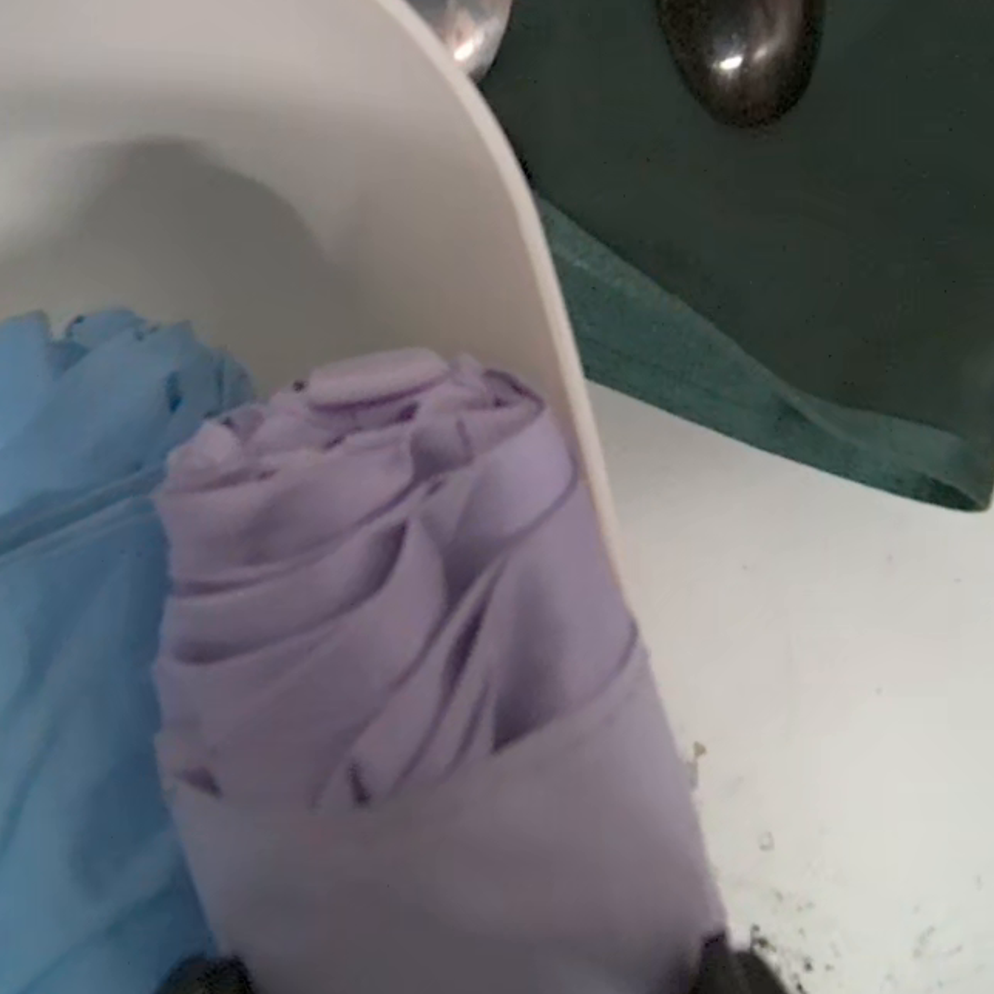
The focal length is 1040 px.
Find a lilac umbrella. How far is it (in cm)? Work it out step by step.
Location: (428, 794)
Opposite edges: (208, 917), (694, 820)
Size in pixels = sqrt((694 - 208)^2 + (917 - 820)^2) = 496 px
Real size: about 4.3 cm
Distance from the camera = focal length * real size / size in pixels = 1040 * 4.3 / 496 = 9.0 cm
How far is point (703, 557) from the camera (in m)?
0.203
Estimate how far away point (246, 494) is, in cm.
9.2
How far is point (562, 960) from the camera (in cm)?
8.4
